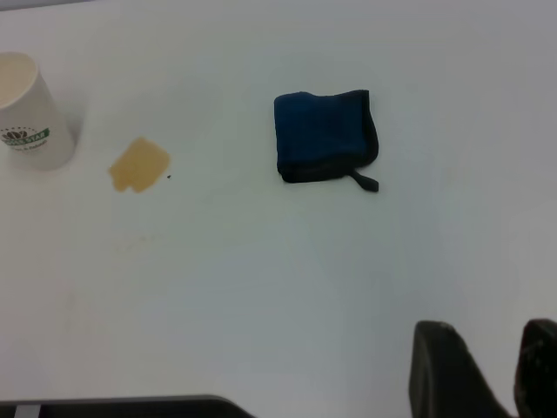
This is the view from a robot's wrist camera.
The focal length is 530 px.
Tell me if the rag seen at (324, 134) is beyond 30 cm from the camera. Return a boolean. -> true
Where along the depth axis is the spot at pixel (355, 200), counting from the camera? A rough figure will do. -> around 55 cm
I wonder if the spot at pixel (261, 259) is further away from the camera than the stain seen at (140, 166). Return a boolean. -> false
Please report the distance between the lens and the spot at pixel (201, 104). A rough figure will do. -> around 64 cm
What's the depth of the spot at pixel (66, 66) in this frame? A rough figure will do. -> around 71 cm
What's the difference between how far the spot at pixel (131, 115) is and how far the spot at pixel (226, 300) is from the camera? A rough figure will do. -> around 14 cm
For this image, determine the depth of the spot at pixel (71, 60). A rough figure will do. -> around 71 cm
